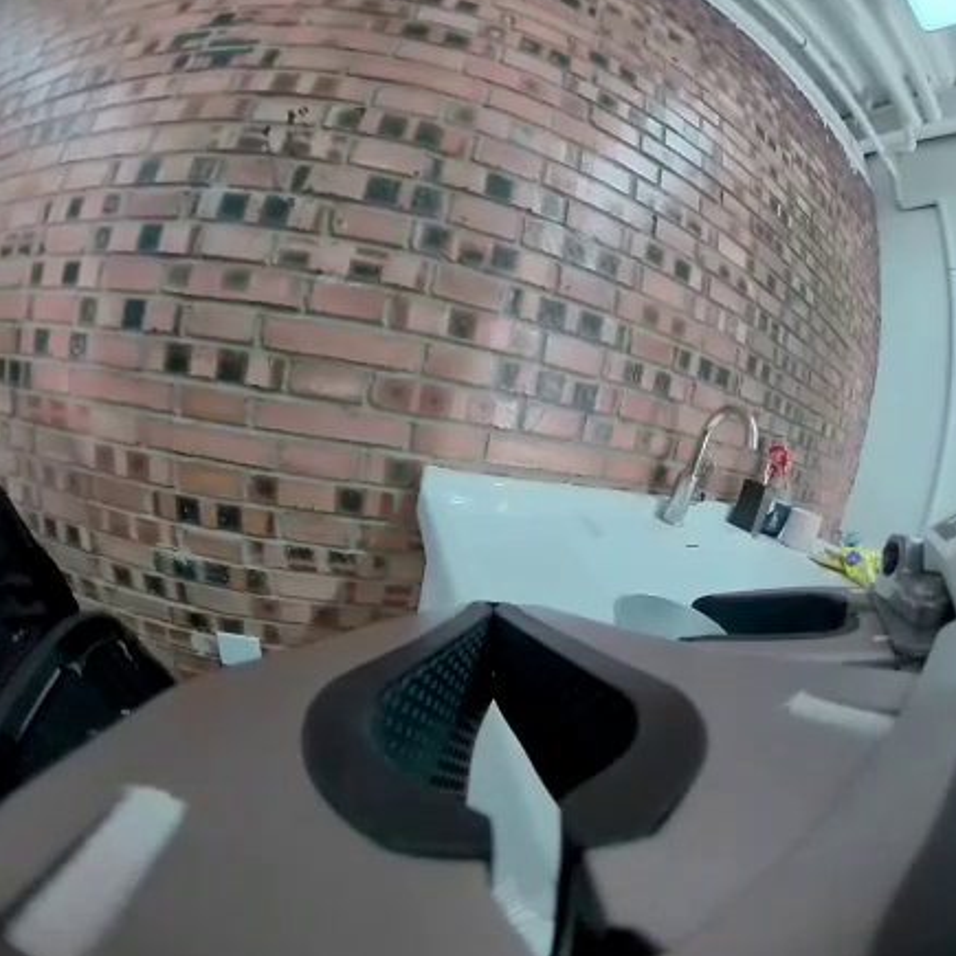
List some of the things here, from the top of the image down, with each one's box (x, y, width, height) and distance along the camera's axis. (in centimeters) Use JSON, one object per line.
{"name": "silver faucet", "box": [659, 400, 99, 125], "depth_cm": 60.7}
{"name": "black container", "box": [727, 479, 47, 57], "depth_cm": 65.3}

